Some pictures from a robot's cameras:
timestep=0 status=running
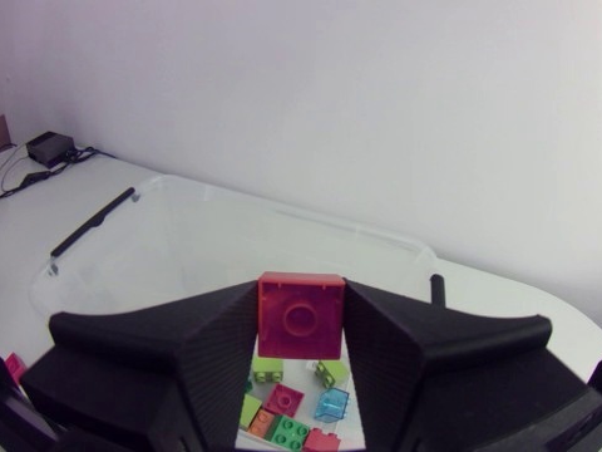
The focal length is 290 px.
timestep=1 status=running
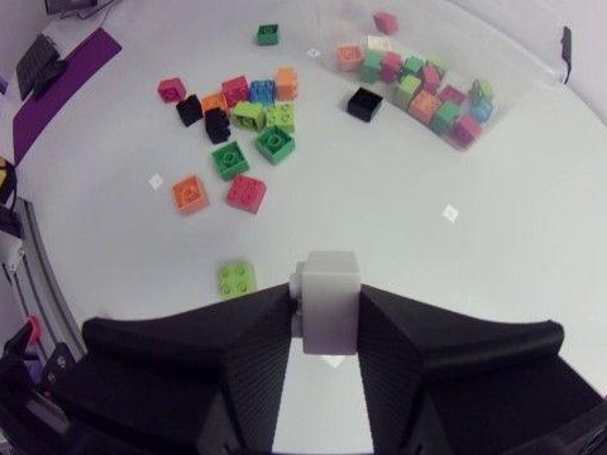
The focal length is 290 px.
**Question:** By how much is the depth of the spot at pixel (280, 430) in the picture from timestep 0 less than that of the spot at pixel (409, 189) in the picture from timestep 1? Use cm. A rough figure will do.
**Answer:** 8 centimeters

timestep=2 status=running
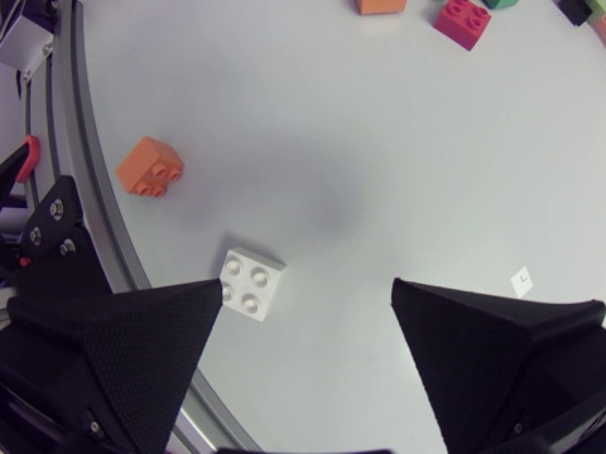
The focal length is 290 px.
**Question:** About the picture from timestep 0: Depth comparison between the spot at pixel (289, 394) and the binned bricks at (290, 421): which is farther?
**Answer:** The spot at pixel (289, 394)

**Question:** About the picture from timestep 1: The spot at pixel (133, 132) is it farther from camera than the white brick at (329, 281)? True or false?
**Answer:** True

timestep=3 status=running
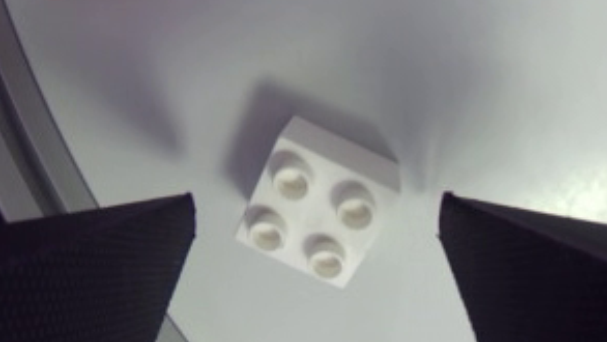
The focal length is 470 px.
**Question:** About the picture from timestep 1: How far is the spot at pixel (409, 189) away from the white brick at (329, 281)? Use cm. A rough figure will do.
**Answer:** 24 centimeters

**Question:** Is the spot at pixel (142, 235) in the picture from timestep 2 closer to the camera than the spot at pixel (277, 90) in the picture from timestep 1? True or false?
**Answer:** True

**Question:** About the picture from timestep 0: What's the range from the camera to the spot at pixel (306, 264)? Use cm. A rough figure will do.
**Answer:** 26 centimeters

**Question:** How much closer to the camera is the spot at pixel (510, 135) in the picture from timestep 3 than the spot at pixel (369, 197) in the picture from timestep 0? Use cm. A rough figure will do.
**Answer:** 36 centimeters

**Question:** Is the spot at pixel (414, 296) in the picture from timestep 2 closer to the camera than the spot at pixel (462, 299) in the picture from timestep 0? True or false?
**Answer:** True

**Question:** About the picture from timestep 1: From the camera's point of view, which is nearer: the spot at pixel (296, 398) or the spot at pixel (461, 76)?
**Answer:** The spot at pixel (461, 76)

